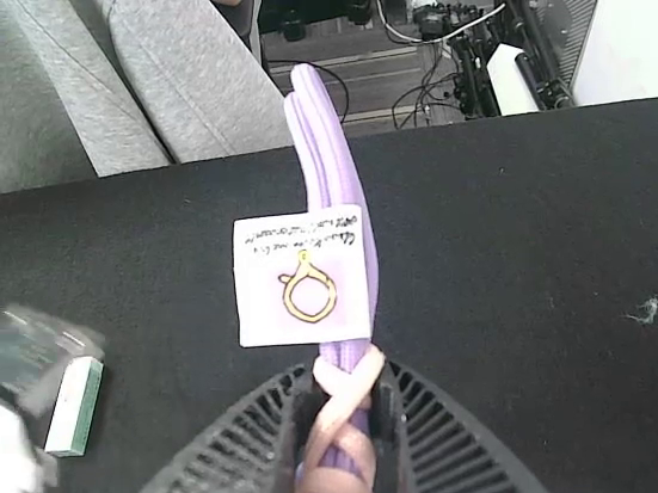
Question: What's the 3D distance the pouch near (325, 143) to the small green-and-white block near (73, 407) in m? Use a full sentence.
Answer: The direct distance between the pouch and the small green-and-white block works out to 0.287 meters.

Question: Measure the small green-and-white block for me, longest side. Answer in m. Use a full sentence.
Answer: From one end to the other, the small green-and-white block is roughly 0.061 meters.

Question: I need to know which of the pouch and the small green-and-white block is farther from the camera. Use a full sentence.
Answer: Between the small green-and-white block and the pouch, the one that lies farther from the camera is the small green-and-white block.

